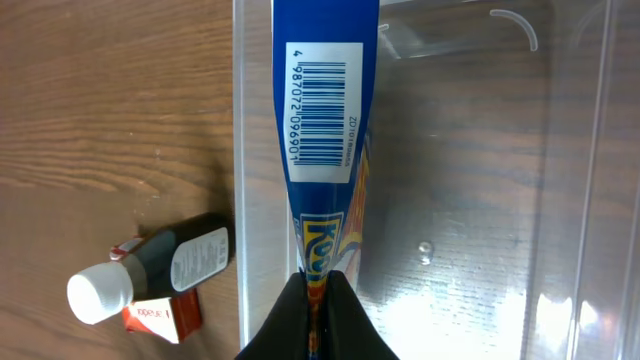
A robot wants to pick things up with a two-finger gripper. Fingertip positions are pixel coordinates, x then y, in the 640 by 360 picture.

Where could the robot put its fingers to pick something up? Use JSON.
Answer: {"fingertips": [[98, 262], [174, 300]]}

